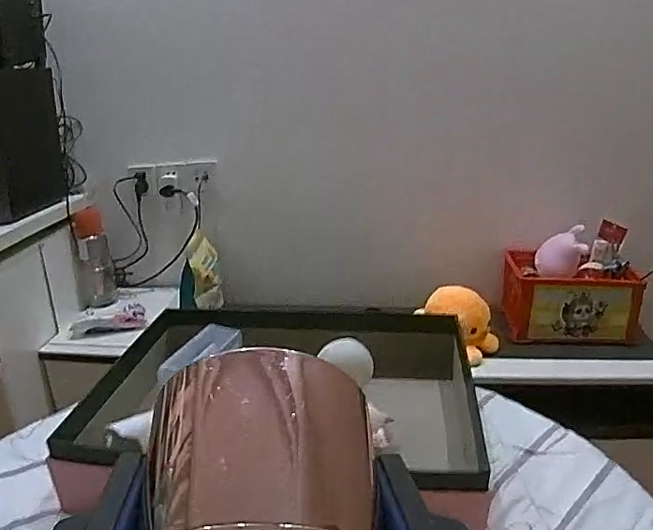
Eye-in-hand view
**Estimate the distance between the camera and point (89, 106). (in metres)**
The picture puts point (89, 106) at a depth of 1.42 m.

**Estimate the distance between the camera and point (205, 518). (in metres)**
The picture puts point (205, 518) at a depth of 0.08 m.

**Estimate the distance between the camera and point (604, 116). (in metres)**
The picture puts point (604, 116) at a depth of 1.30 m.

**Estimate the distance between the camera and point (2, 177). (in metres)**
The picture puts point (2, 177) at a depth of 1.17 m.

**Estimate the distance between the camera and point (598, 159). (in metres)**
The picture puts point (598, 159) at a depth of 1.34 m.

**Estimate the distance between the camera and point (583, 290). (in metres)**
The picture puts point (583, 290) at a depth of 1.22 m.

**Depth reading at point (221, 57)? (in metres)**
The scene depth at point (221, 57) is 1.36 m.

